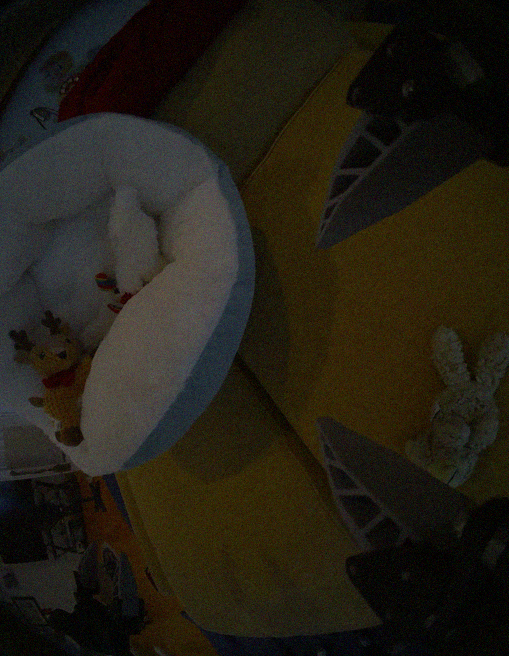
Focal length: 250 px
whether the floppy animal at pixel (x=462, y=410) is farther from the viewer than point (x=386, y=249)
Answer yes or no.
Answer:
no
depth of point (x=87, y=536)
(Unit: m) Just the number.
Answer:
2.971
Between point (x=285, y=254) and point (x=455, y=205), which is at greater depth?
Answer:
point (x=285, y=254)
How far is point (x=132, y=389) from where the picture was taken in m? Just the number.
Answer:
0.269
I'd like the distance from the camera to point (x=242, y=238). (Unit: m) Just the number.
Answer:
0.278
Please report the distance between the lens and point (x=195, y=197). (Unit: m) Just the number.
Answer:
0.283
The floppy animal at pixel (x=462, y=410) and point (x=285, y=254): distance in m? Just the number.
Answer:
0.278
